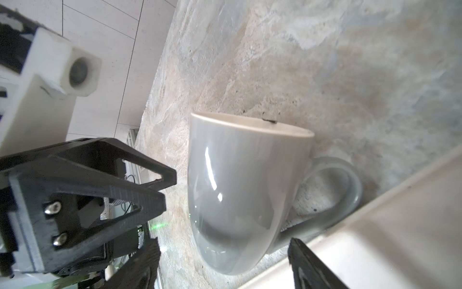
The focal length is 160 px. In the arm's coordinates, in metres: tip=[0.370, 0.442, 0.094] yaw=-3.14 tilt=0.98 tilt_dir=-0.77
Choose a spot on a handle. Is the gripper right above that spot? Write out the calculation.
Handle: pixel (305, 230)
Going straight down, the gripper lands at: (278, 225)
Error right in the image: about 0.025 m
Error up in the image: about 0.002 m
Image right, in the arm's axes = (cos(yaw), sin(yaw)) = (cos(-3.14), sin(-3.14)) = (-1.000, -0.002)
Image up, in the arm's axes = (-sin(yaw), cos(yaw)) = (0.002, -1.000)
Move = error right * image right + error up * image up = 0.025 * (-1.000, -0.002) + 0.002 * (0.002, -1.000) = (-0.025, -0.002) m
Target = tip + move = (0.370, 0.442) + (-0.025, -0.002) = (0.345, 0.440) m
Distance to move = sqrt((-0.025)^2 + (-0.002)^2) = 0.025 m
Lined up (within 0.02 m)? 0.025 >= 0.02, so no
